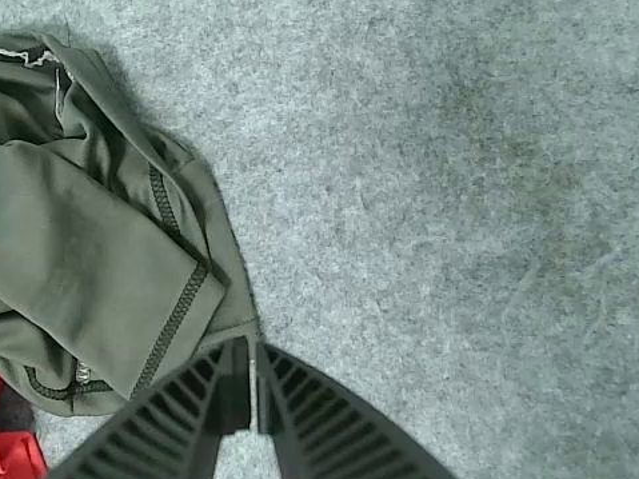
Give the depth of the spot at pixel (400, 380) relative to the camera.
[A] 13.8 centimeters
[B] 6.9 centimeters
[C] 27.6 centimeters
C
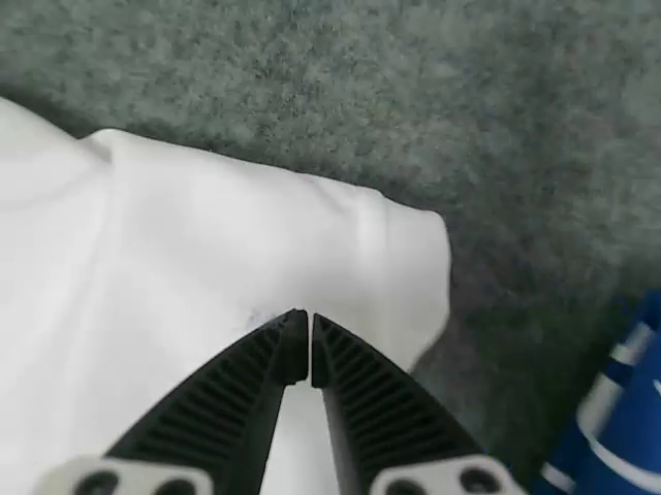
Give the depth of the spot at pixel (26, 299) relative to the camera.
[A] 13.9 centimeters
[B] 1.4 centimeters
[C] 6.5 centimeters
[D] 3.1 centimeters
A
